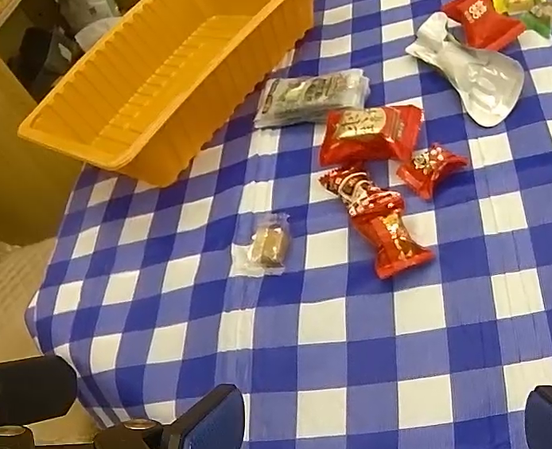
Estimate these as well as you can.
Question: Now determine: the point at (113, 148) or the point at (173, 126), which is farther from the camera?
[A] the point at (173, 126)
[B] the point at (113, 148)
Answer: [B] the point at (113, 148)

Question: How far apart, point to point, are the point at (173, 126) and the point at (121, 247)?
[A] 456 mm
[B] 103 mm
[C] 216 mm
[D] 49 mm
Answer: [B] 103 mm

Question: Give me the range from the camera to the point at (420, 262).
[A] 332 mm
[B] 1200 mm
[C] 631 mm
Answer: [A] 332 mm

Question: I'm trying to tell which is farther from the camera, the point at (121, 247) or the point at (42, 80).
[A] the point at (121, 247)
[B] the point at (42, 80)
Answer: [B] the point at (42, 80)

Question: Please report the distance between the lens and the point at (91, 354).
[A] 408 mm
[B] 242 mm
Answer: [A] 408 mm

